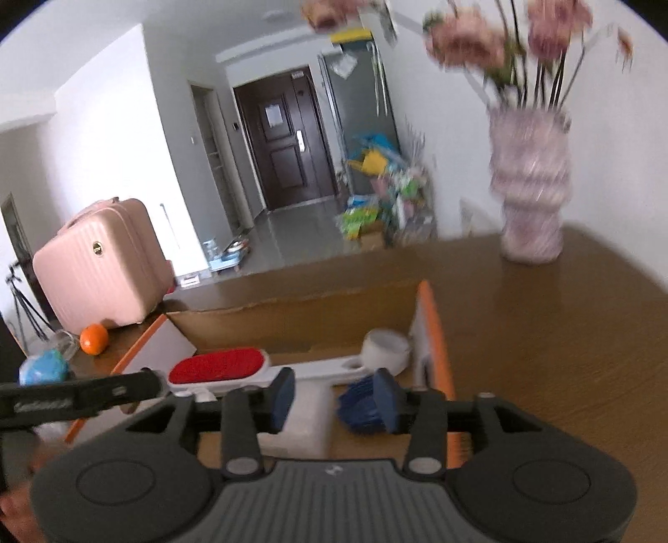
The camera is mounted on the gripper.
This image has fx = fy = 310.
> Distance from the surface at (507, 358) to the surface at (398, 189)?
~1728 mm.
> At which pixel can you see the pink suitcase, and how far away, in mm?
(100, 267), 446 mm
> What's the camera's distance to the red lint brush?
~315 mm.
